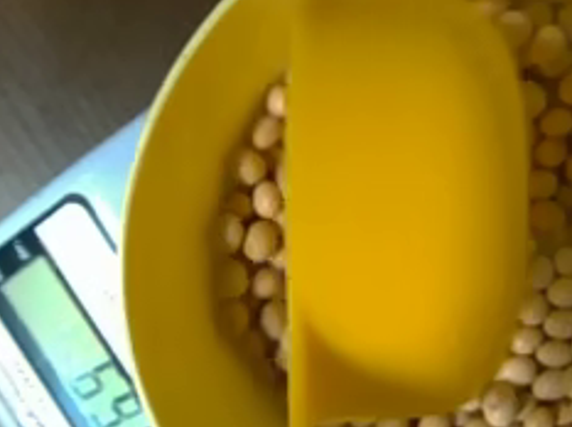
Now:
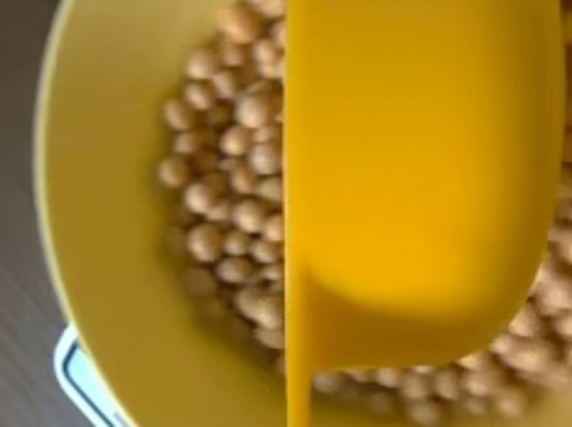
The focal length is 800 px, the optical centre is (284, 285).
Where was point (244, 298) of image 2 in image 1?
[269, 316]
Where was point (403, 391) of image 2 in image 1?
out of view
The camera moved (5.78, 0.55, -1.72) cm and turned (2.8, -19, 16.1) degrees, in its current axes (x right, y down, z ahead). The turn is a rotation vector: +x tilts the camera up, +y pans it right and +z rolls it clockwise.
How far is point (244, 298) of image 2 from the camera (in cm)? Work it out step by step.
In image 1: (269, 316)
Lens distortion: small
With the camera's turn undone = (269, 316) rotated by (-2.8, 19, -16.1) degrees = (555, 322)
Parallax in x = 555 − 244 = 311 px
Pixels from centre = 555 − 284 = 271 px
Depth = (focal length × move right − pixels from centre × move ahead) ÷ parallax = (800 × 5.78 − 271 × (-1.72)) ÷ 311 = (4624 − (-466.12)) ÷ 311 = 5090.12 ÷ 311 = 16.4 cm
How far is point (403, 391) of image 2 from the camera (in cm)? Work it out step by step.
In image 1: out of view, so can't triangulate
Depth by eye ≈ 15.8 cm
